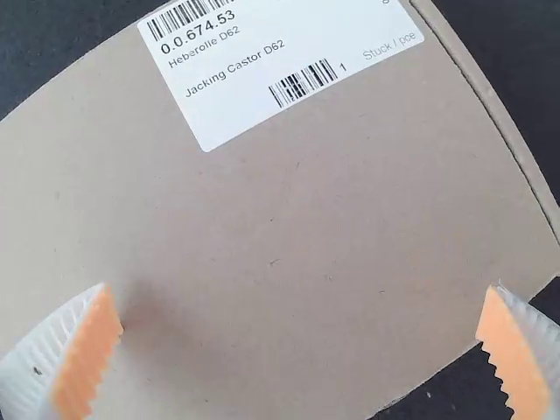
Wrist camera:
camera to the white label seen at <272, 61> distance pls
a) 122 millimeters
b) 188 millimeters
c) 289 millimeters
a

camera to the spot at <45, 239> distance pls
a) 18 millimeters
b) 62 millimeters
c) 116 millimeters
d) 33 millimeters
c

camera to the spot at <194, 318> distance pls
a) 285 millimeters
b) 118 millimeters
c) 183 millimeters
b

camera to the spot at <157, 281> distance pls
a) 76 millimeters
b) 32 millimeters
c) 118 millimeters
d) 50 millimeters
c

camera to the spot at <204, 302> distance pls
a) 27 millimeters
b) 56 millimeters
c) 249 millimeters
d) 118 millimeters
d

